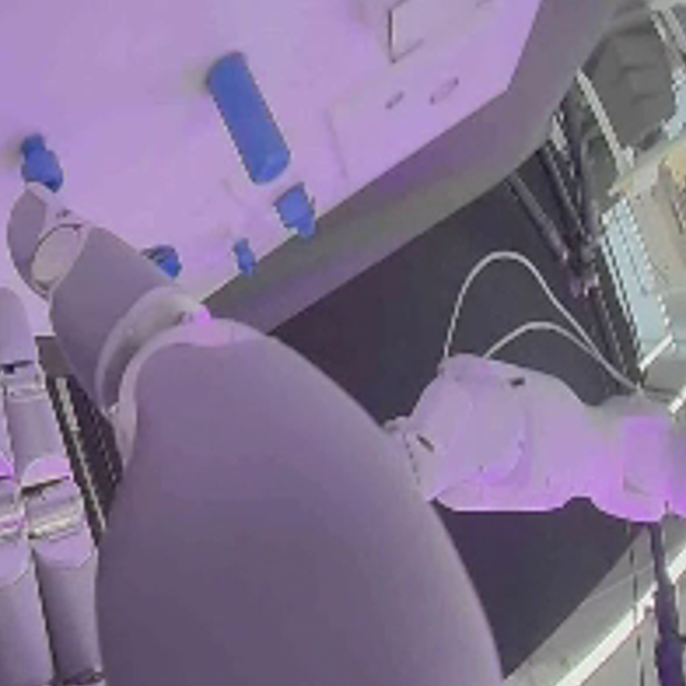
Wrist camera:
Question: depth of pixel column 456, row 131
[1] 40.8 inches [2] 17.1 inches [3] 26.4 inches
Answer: 2

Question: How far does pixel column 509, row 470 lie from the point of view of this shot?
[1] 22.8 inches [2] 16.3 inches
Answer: 2

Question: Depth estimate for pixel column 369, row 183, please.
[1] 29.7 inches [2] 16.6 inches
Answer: 2

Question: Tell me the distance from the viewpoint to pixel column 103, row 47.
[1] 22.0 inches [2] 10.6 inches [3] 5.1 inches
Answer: 3

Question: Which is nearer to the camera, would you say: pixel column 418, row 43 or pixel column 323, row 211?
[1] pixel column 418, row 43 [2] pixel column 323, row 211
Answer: 1

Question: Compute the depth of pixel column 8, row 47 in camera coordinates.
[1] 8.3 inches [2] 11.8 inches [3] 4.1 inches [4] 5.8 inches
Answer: 3

